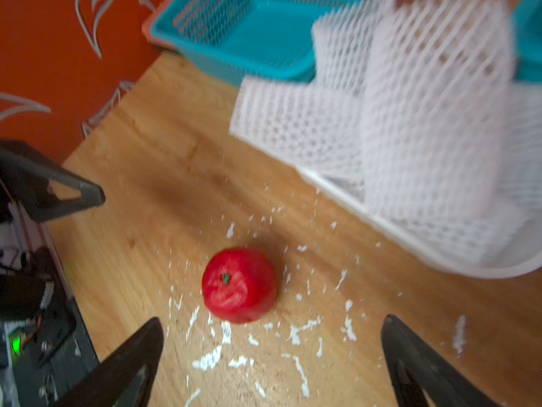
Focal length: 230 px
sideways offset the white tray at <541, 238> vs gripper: right by 18.1 centimetres
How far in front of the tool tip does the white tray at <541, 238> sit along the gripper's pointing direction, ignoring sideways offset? 6.6 centimetres
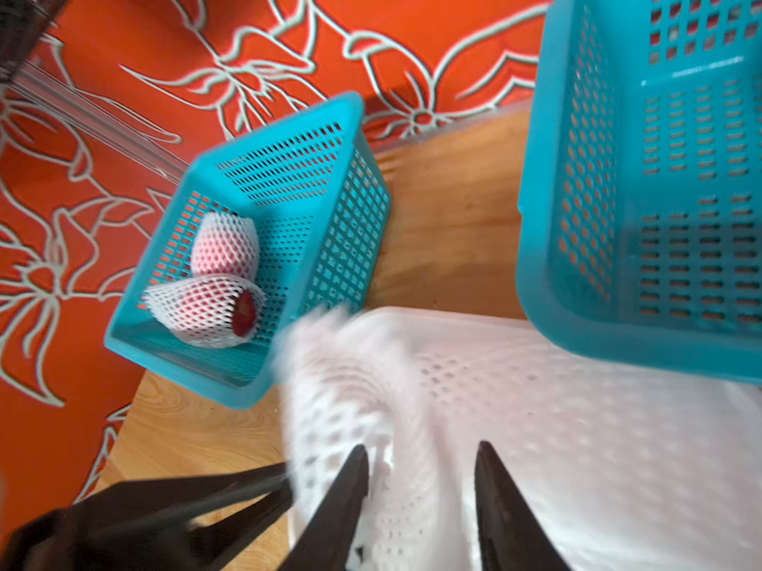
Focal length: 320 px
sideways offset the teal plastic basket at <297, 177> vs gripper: left by 16.4 centimetres
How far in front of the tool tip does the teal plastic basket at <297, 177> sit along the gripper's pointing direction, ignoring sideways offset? 35.8 centimetres
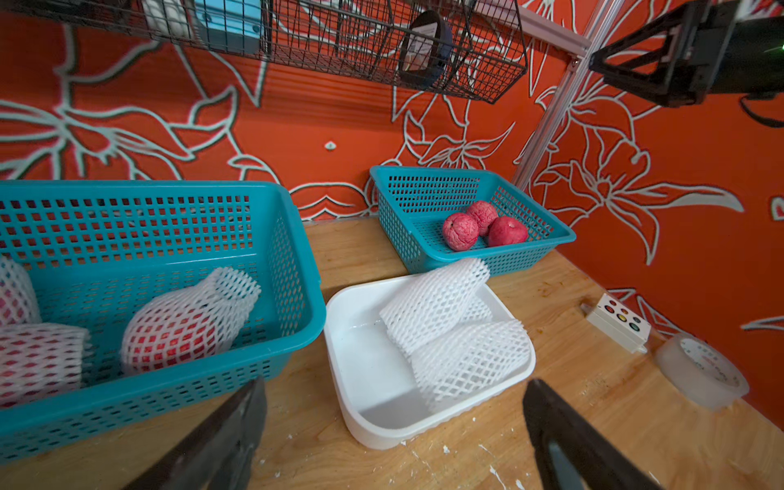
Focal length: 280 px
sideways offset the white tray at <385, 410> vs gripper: left by 1.3 centimetres
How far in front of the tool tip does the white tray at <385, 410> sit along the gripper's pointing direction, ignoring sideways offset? 12.5 centimetres
